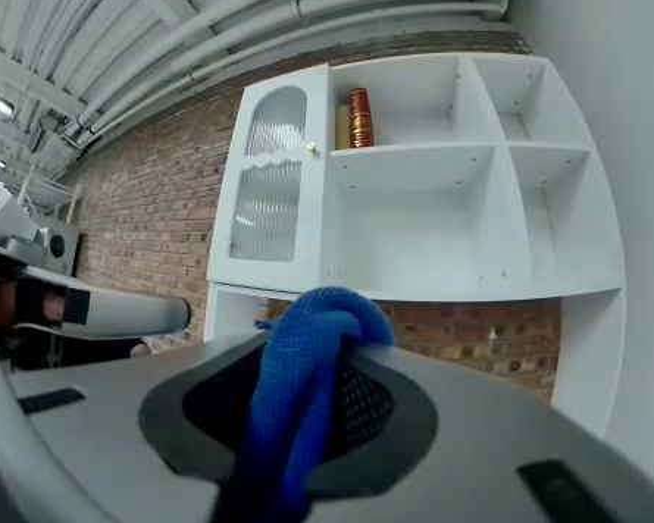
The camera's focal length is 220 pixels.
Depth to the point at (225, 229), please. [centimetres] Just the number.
51.7

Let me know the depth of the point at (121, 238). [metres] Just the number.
1.136

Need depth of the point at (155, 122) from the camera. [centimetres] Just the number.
125.2

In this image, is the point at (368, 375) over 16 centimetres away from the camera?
No.

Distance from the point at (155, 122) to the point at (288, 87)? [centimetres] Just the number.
158.3

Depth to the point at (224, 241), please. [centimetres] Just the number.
51.4

